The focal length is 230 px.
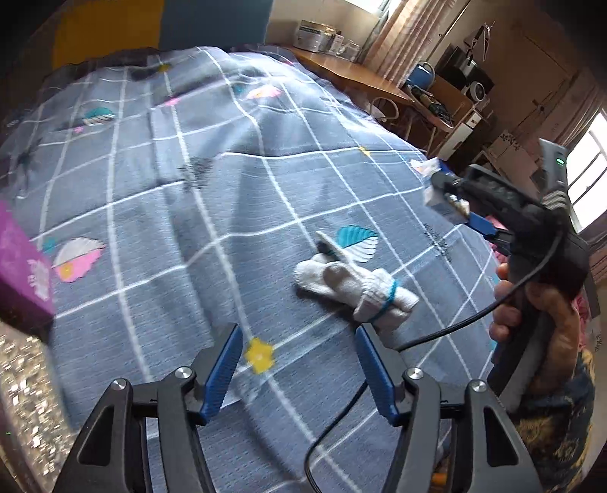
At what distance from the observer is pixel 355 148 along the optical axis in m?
0.376

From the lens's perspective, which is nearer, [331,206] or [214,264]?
[214,264]

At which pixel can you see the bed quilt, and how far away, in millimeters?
[190, 197], 227 millimeters

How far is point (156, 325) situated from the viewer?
164mm

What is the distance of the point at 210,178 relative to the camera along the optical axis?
244 mm

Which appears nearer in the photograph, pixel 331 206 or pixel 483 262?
pixel 331 206

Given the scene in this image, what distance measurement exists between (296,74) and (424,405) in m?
0.699

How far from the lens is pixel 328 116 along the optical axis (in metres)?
0.381

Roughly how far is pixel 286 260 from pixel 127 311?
161mm

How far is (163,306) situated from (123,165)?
0.665 feet

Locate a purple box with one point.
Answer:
(23,262)

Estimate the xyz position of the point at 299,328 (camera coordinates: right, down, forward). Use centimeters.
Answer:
(0.1, 5.7, 20.4)

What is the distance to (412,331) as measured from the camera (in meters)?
0.240

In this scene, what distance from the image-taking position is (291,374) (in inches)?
7.14

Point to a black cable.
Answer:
[353,400]

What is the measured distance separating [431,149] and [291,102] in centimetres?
185.6

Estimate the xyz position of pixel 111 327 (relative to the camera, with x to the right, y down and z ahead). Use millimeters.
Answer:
(-159, 54, 146)

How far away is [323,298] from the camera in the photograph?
226mm

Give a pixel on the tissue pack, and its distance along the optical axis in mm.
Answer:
[436, 197], 187 mm

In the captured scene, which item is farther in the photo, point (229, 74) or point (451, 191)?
point (229, 74)

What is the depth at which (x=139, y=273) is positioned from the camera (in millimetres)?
177
